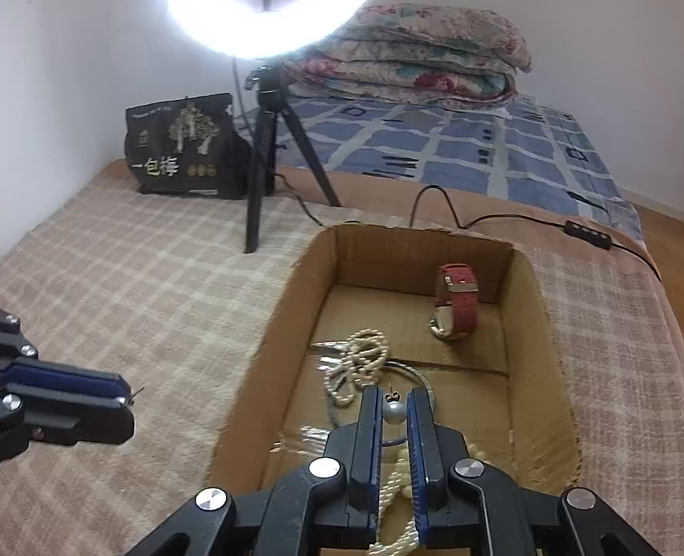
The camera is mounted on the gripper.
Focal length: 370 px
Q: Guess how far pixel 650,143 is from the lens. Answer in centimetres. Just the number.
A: 103.0
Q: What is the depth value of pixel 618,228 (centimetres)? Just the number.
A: 44.6
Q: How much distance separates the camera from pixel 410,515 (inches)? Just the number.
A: 6.7
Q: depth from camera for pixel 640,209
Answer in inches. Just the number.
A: 45.8
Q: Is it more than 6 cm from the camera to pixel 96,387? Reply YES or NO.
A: YES.
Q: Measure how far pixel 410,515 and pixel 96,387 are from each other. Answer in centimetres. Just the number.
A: 16.9
